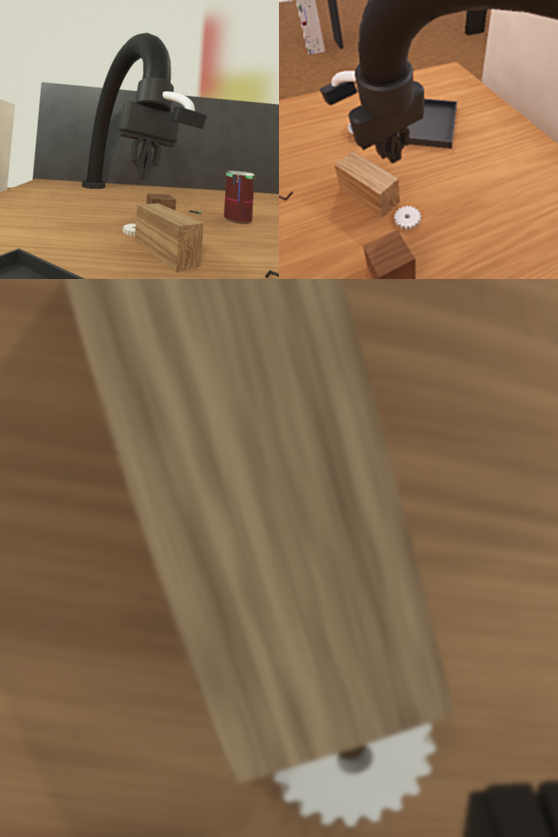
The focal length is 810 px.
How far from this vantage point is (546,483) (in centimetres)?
21.4

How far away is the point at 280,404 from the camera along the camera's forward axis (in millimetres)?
139

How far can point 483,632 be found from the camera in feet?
0.73

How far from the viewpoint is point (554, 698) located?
233mm

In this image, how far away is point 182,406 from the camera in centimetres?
13.8
